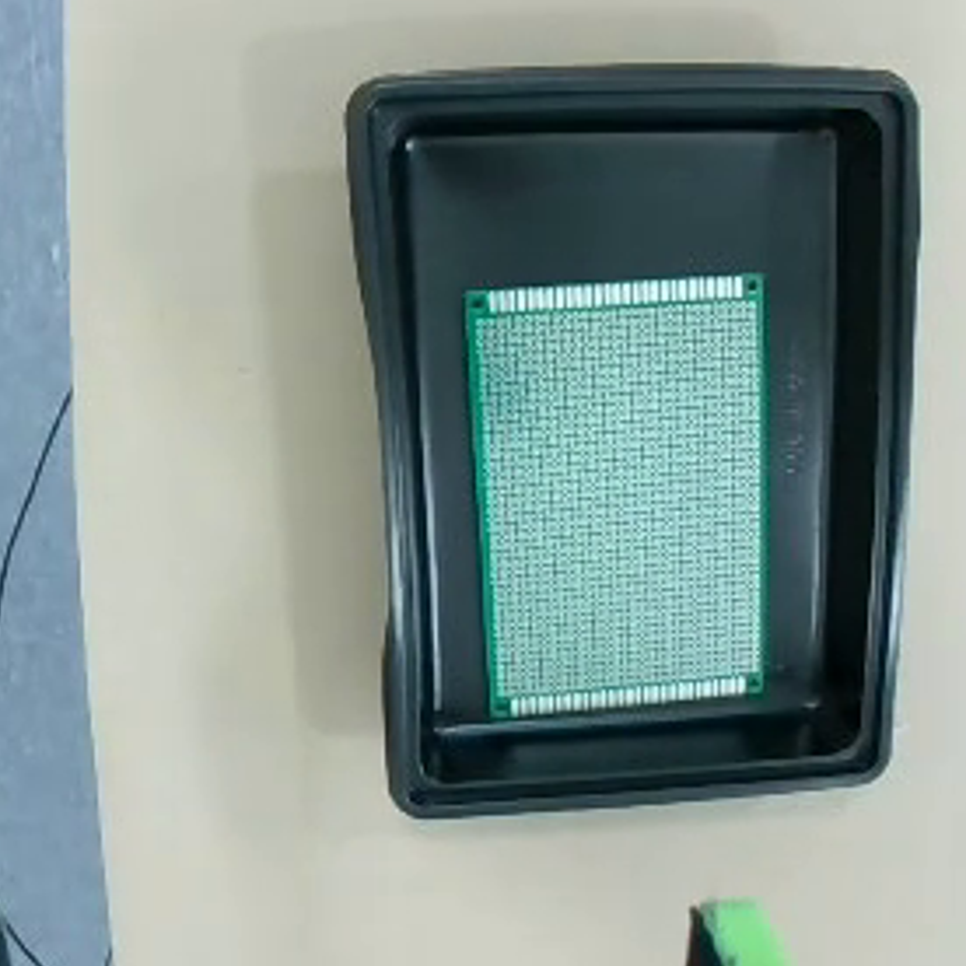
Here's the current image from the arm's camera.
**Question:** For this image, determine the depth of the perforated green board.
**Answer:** 324mm

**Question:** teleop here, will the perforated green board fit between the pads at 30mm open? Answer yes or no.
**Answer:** no

